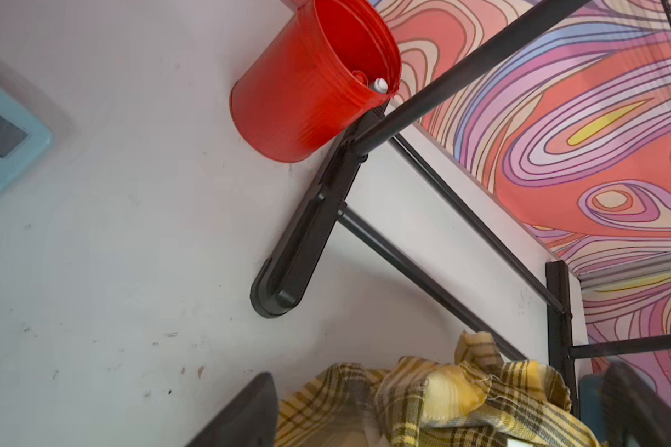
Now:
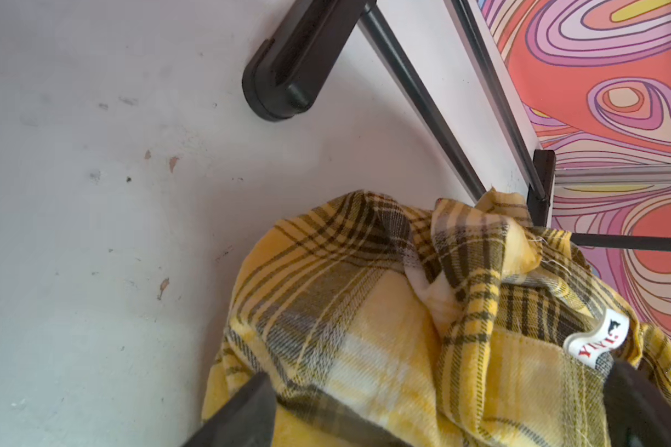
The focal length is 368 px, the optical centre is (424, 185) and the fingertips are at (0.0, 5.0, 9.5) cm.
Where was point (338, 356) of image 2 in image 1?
out of view
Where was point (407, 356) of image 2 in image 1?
out of view
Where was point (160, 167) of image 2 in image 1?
[191, 377]
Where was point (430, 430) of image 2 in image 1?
out of view
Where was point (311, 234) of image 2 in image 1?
[301, 409]
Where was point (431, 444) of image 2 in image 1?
out of view
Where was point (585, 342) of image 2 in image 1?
out of view
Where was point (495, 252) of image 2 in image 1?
[411, 407]
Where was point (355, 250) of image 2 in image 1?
[334, 416]
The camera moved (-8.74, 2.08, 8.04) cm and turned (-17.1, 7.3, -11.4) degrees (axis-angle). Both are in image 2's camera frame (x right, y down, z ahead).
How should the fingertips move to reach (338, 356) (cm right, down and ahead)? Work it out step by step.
Same point in image 1: out of view, so can't triangulate
Depth ≈ 15.3 cm
Right of the camera ≈ -3.6 cm
Down from the camera ≈ 6.7 cm
From the fingertips = (right, down, depth) − fingertips = (-3.6, 6.7, 15.3) − (0.0, 5.0, 9.5) = (-3.6, 1.7, 5.8) cm
Between the fingers? no
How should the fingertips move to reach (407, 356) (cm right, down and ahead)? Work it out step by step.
Same point in image 1: out of view, so can't triangulate
Depth ≈ 15.8 cm
Right of the camera ≈ -0.7 cm
Down from the camera ≈ 6.9 cm
From the fingertips = (right, down, depth) − fingertips = (-0.7, 6.9, 15.8) − (0.0, 5.0, 9.5) = (-0.7, 1.9, 6.3) cm
Between the fingers? no
